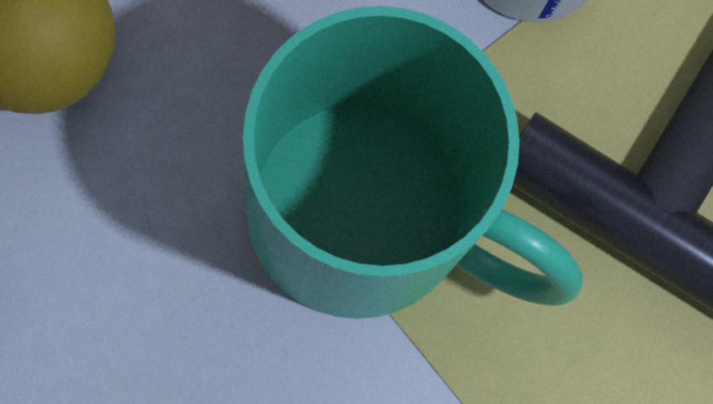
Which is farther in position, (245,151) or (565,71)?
(565,71)

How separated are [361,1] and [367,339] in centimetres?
12.5

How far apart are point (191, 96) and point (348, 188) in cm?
6.7

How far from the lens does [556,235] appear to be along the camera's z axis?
1.785 ft

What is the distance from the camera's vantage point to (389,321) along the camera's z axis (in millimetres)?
536

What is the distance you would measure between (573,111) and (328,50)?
126 millimetres

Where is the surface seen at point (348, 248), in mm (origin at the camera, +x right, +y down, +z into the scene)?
(-3, 17, 534)

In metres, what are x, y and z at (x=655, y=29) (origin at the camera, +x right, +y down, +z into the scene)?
(0.111, -0.064, 0.561)

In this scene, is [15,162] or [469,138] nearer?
[469,138]

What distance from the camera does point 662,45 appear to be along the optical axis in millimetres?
560

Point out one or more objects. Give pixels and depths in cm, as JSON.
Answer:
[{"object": "mug", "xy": [388, 167], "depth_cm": 54.0}]

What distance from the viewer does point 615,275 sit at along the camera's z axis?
1.780ft

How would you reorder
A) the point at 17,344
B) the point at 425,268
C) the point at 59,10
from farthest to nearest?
1. the point at 17,344
2. the point at 59,10
3. the point at 425,268

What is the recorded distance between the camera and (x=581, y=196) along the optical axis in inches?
20.54

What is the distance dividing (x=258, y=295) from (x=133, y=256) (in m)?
0.047

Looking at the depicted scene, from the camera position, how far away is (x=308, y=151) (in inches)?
21.25

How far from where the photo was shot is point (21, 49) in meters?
0.491

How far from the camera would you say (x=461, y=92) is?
1.555 ft
